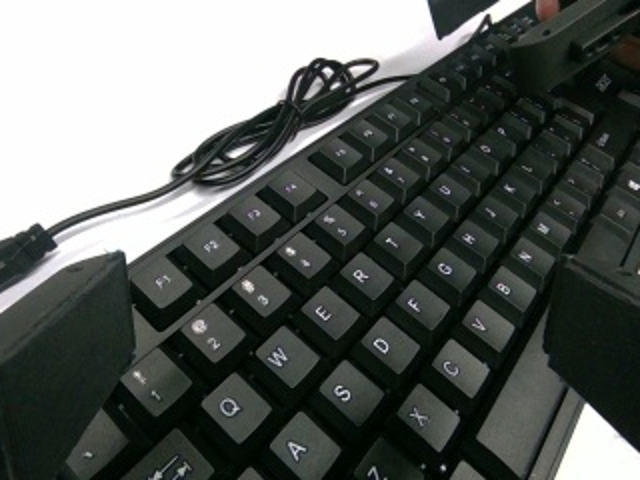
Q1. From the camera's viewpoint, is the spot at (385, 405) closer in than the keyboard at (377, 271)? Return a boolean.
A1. True

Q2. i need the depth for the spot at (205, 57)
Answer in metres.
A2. 0.240

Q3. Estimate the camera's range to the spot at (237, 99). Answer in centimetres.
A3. 22.0

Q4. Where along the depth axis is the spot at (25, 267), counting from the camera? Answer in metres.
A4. 0.136

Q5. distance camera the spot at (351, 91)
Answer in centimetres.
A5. 22.7

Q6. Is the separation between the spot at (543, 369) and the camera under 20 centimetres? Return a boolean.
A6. True

